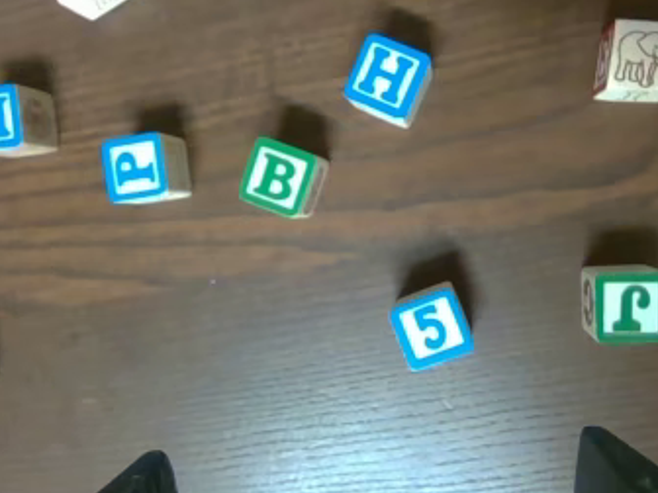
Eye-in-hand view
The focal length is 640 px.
1. In a 1x2 grid whose cells are indexed by increasing x, which cell contains the green block near x=623, y=290, column 0 or column 1?
column 1
2. Suppose the green block near x=623, y=290 gets bumped rightward in the photo. Does that move it toward the centre?
no
